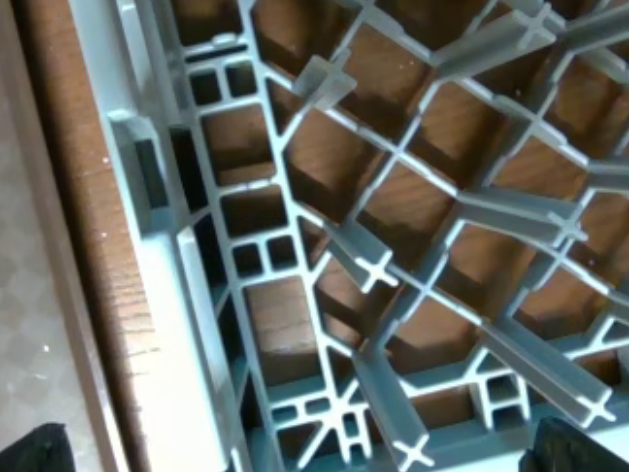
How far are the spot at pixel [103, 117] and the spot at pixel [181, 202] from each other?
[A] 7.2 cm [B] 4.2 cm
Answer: [B]
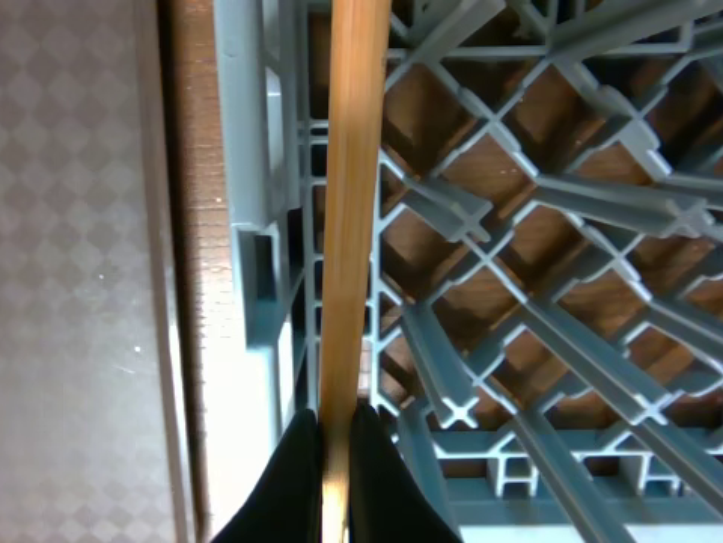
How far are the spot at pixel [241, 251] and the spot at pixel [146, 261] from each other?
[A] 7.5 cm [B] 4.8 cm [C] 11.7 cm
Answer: [C]
